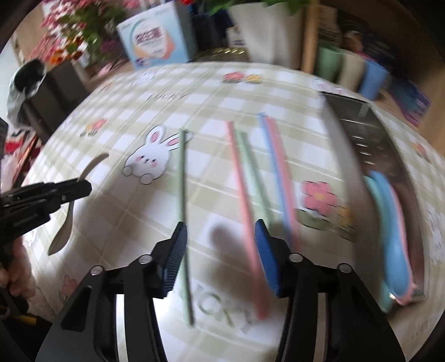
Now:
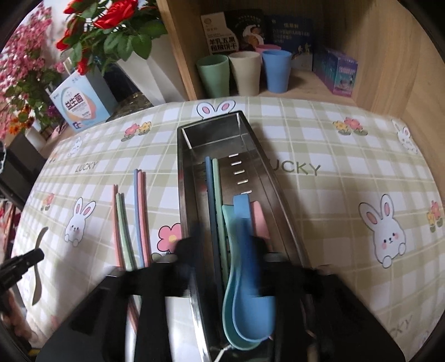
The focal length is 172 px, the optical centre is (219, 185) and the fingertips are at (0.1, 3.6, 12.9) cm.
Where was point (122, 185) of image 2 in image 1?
[240, 124]
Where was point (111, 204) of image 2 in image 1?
[225, 140]
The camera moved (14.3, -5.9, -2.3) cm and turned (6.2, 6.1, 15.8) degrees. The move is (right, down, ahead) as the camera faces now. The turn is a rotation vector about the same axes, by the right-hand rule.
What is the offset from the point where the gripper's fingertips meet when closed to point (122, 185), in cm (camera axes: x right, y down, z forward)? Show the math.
In image 1: (240, 124)
Lens distortion: too large to triangulate
Depth by eye ≈ 25.0 cm
Right of the camera ≈ -15.9 cm
Down from the camera ≈ 0.1 cm
From the fingertips = (right, down, depth) - fingertips = (-15.9, 0.1, 25.0) - (0.1, 3.6, 12.9) = (-16.0, -3.5, 12.1) cm
Between the fingers? no
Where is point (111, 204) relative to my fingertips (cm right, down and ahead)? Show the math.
In image 1: (225, 140)
Lens distortion: too large to triangulate
Depth by eye ≈ 23.2 cm
Right of the camera ≈ -17.0 cm
Down from the camera ≈ 3.1 cm
From the fingertips = (right, down, depth) - fingertips = (-17.0, 3.1, 23.2) - (0.1, 3.6, 12.9) = (-17.1, -0.5, 10.3) cm
Between the fingers? no
